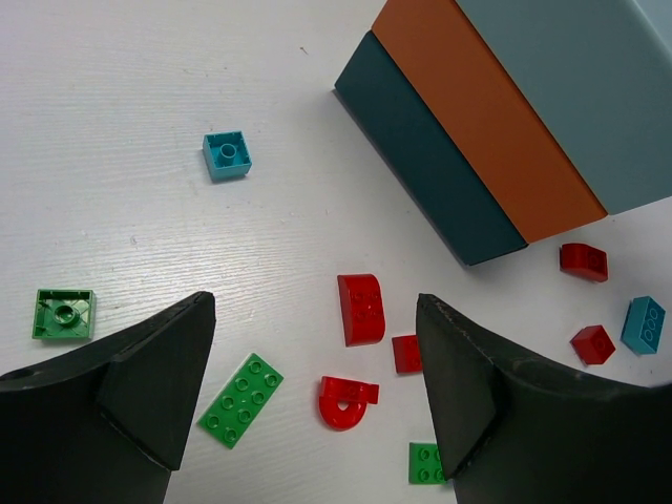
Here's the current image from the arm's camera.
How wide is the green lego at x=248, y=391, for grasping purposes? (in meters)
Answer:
0.031
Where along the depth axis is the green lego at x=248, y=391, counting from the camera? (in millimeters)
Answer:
310
